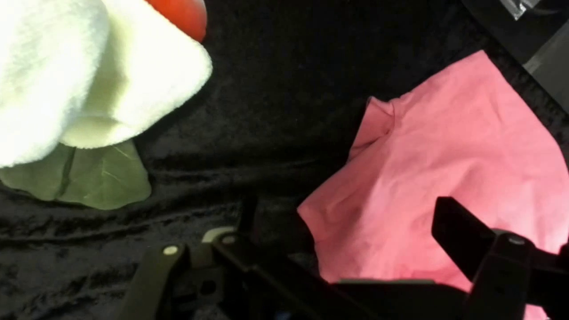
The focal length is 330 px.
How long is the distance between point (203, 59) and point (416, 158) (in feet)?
0.614

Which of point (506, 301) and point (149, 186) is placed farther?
point (149, 186)

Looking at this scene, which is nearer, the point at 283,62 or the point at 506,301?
the point at 506,301

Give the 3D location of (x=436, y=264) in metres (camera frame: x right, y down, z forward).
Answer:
(0.140, 0.095, 0.304)

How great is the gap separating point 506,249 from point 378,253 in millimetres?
183

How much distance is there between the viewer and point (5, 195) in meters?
0.256

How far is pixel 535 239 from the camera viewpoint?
29.1cm

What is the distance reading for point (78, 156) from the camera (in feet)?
0.734

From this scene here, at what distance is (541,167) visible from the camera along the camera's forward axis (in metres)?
0.284

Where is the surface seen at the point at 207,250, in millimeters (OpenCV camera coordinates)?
(-28, 31, 115)

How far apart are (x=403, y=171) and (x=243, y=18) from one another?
0.181 metres

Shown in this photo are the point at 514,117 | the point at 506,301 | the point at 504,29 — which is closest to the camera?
the point at 506,301

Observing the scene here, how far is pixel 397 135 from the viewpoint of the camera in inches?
10.85

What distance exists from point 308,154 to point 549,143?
0.701 ft

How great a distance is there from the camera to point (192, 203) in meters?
0.281

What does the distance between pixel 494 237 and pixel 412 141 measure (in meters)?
0.163

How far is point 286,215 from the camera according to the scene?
0.296 m

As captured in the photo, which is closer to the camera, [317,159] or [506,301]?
[506,301]

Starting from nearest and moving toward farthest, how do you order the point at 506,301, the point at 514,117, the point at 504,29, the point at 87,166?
the point at 506,301 → the point at 87,166 → the point at 514,117 → the point at 504,29

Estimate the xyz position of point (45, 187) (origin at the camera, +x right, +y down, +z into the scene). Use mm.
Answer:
(-165, 18, 224)

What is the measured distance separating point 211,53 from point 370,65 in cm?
13.4

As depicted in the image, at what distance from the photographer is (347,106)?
11.29 inches

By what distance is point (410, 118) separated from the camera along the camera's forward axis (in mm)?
281
